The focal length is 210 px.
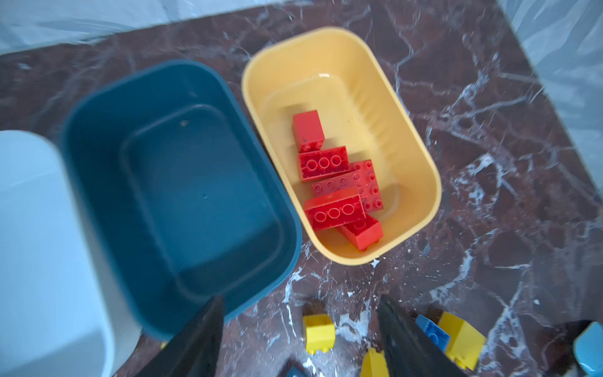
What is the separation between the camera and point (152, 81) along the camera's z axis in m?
0.227

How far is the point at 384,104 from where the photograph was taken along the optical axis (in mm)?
265

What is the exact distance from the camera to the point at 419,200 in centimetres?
25.7

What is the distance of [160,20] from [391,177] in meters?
0.401

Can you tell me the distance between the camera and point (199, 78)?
0.791 ft

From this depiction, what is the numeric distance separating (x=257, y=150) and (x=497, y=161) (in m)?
0.371

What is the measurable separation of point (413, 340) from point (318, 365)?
23.8 cm

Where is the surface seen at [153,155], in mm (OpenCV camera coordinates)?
(-183, -38, 264)

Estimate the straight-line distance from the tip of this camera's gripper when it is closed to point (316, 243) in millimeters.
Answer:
116

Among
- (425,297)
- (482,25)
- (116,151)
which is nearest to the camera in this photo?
(116,151)

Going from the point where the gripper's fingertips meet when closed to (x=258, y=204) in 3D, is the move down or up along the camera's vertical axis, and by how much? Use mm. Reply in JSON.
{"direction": "up", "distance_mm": 31}

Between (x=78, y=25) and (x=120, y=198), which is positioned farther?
(x=78, y=25)

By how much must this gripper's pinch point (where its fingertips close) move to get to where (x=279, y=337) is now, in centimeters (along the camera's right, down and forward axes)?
(-2.4, 11.4, 15.5)

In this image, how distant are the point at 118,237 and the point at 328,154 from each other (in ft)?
0.785

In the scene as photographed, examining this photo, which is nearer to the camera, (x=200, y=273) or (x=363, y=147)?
(x=200, y=273)

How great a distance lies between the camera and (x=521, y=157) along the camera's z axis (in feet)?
1.111

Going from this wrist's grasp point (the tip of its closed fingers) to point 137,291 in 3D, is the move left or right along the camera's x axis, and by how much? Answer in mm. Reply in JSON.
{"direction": "left", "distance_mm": 146}

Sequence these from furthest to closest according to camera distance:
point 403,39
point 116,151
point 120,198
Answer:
point 403,39 > point 116,151 > point 120,198

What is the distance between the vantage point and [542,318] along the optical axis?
295 millimetres

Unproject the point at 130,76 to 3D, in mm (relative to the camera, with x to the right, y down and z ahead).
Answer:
(-173, -106, 215)

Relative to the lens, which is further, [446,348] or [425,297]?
[425,297]

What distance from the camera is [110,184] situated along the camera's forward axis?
0.227 meters

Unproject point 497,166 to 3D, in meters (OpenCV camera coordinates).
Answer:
(0.310, -0.032, 0.330)

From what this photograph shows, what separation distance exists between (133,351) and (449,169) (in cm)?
45.9

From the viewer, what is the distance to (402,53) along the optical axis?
346mm

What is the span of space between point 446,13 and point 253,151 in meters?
0.419

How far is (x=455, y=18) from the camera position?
0.373 m
